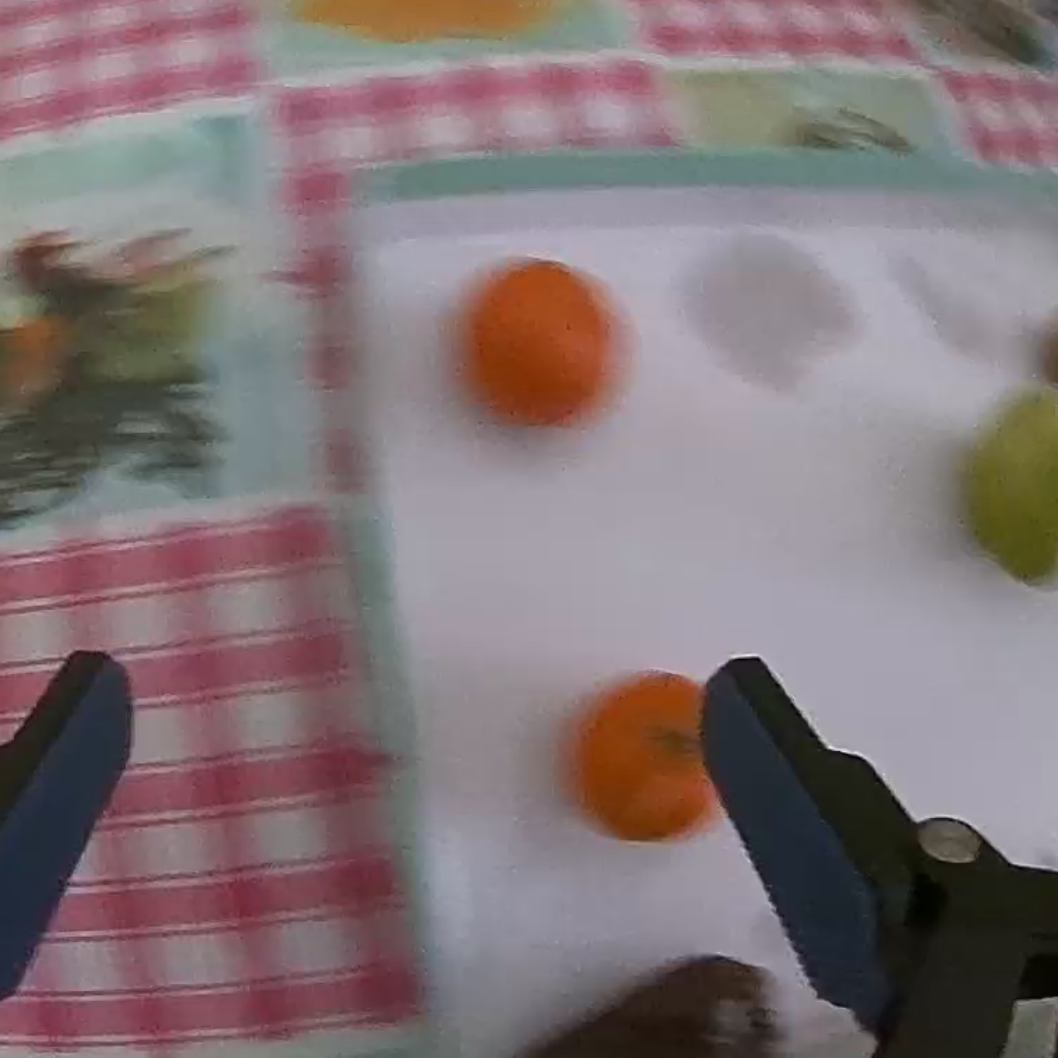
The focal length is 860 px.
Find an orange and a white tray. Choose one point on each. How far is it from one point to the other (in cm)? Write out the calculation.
Orange: pixel (536, 335), depth ~ 18.2 cm
White tray: pixel (761, 493), depth ~ 20.2 cm
Difference across the image ~ 7.1 cm
Depth difference = 20.2 - 18.2 = 2.0 cm
Distance = sqrt(difference across the image**2 + depth difference**2) = sqrt(7.1**2 + 2.0**2) = 7.4 cm
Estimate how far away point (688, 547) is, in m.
0.196
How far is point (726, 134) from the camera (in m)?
0.242
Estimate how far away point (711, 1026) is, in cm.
12.8
